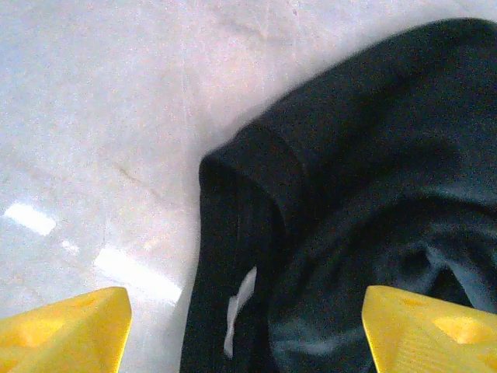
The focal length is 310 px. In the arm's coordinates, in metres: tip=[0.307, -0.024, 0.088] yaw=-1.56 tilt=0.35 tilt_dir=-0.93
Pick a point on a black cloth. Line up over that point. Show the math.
Black cloth: at (359, 184)
Going straight down, the gripper lands at: (210, 229)
Gap right in the image ~ 0.065 m
Gap up in the image ~ 0.023 m
Image right, in the arm's axes = (cos(yaw), sin(yaw)) = (cos(-1.56), sin(-1.56)) = (0.011, -1.000)
Image up, in the arm's axes = (-sin(yaw), cos(yaw)) = (1.000, 0.011)
Move = gap right * image right + gap up * image up = 0.065 * (0.011, -1.000) + 0.023 * (1.000, 0.011) = (0.024, -0.065) m
Target = tip + move = (0.307, -0.024) + (0.024, -0.065) = (0.331, -0.089) m
Length of the move = sqrt(0.024**2 + (-0.065)**2) = 0.069 m
Lined up to begin with (within 0.02 m)? 0.069 >= 0.02, so no
